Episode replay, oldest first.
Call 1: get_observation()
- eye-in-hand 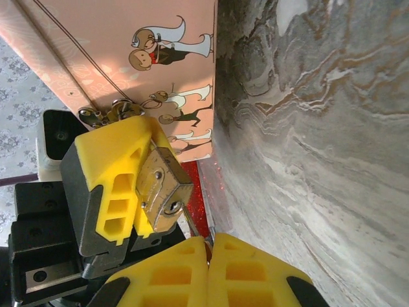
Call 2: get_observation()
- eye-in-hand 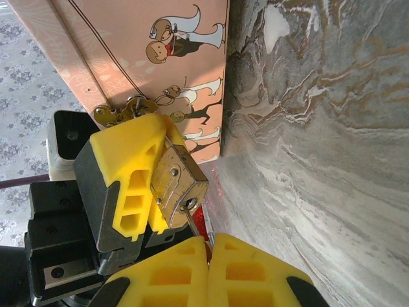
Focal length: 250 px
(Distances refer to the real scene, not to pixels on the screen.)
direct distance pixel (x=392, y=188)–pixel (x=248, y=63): 9.7 centimeters
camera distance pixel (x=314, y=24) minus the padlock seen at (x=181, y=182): -3.0 centimeters
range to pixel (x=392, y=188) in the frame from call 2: 6.7 centimeters
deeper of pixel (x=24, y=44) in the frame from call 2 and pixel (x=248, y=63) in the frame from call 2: pixel (x=24, y=44) in the frame from call 2
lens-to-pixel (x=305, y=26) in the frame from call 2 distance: 8.6 centimeters
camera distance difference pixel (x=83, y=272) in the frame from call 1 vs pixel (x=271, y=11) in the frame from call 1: 2.3 centimeters
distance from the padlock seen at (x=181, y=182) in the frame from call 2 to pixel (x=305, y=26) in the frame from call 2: 7.7 centimeters
